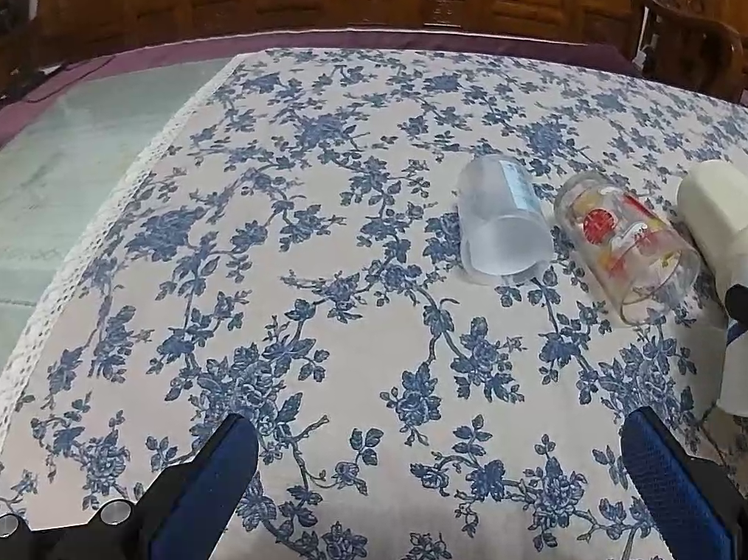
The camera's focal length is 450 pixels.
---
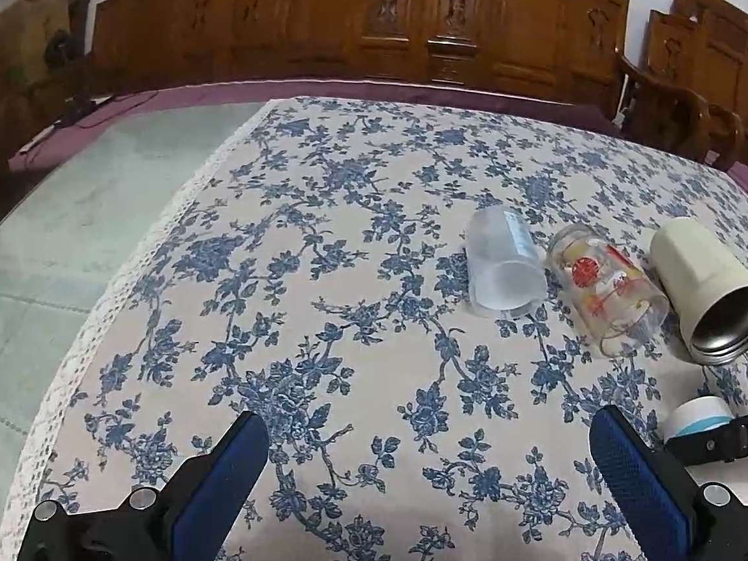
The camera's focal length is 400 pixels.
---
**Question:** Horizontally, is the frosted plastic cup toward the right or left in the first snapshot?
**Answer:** right

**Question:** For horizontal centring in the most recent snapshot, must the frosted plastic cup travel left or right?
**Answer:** left

